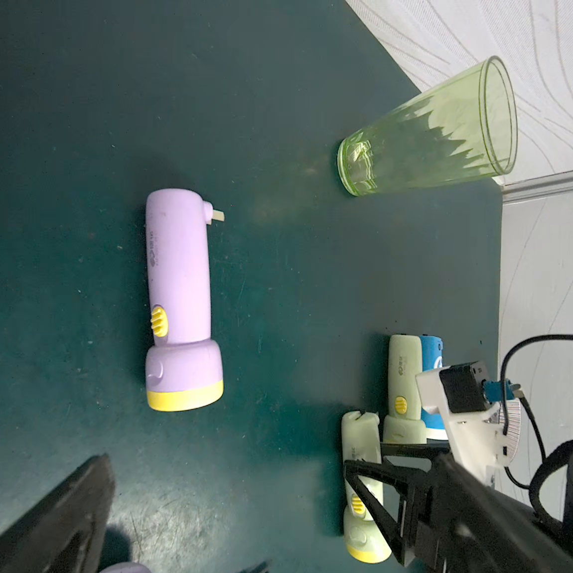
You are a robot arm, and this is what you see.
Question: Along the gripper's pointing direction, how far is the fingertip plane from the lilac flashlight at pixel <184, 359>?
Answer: 9.0 centimetres

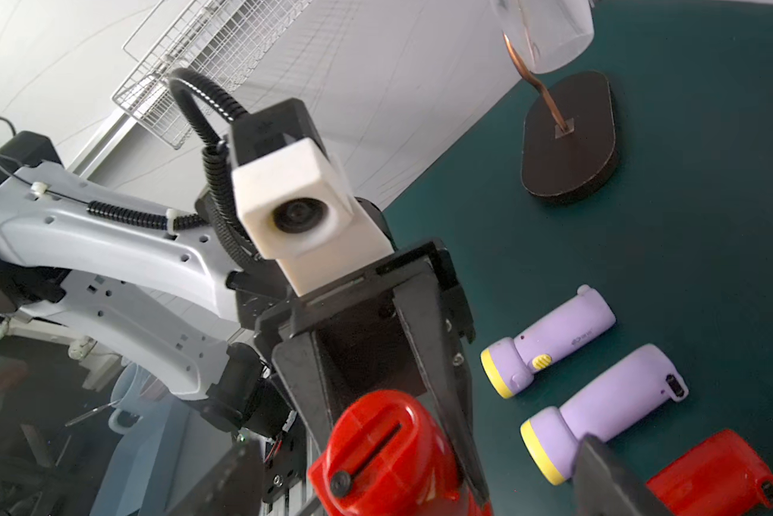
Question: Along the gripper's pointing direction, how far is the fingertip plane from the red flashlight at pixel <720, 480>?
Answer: 7.2 centimetres

